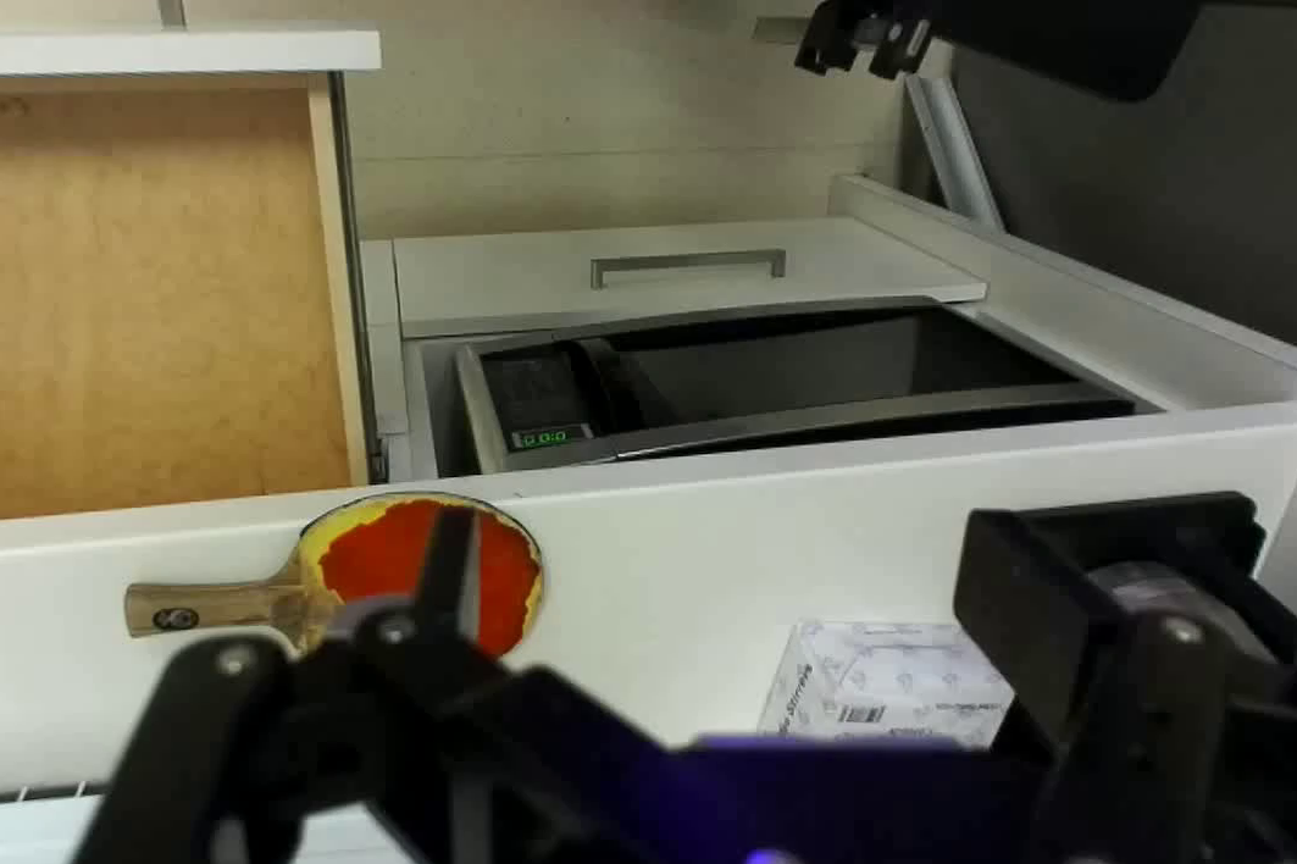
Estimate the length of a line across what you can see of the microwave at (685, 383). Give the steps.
True span ≈ 55.4 cm
Endpoints: (463, 403), (1031, 352)
Span in pixels = √((1031 − 463)² + (403 − 352)²) = 570 px
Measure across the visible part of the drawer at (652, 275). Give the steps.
True span ≈ 67.6 cm
Endpoints: (398, 289), (942, 261)
Span in pixels = √((942 − 398)² + (289 − 261)²) = 545 px
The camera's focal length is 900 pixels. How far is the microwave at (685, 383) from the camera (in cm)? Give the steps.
Depth = focal length × true span / span in pixels = 900 × 55.4 / 570 = 87.5 cm
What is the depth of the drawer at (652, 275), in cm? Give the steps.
Depth = focal length × true span / span in pixels = 900 × 67.6 / 545 = 111.6 cm
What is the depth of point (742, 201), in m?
1.411
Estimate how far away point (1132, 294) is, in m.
0.879
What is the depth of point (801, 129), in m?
1.377
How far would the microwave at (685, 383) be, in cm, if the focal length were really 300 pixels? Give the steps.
Depth = focal length × true span / span in pixels = 300 × 55.4 / 570 = 29.2 cm
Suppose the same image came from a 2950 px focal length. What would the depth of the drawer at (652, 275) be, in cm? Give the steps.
Depth = focal length × true span / span in pixels = 2950 × 67.6 / 545 = 365.9 cm
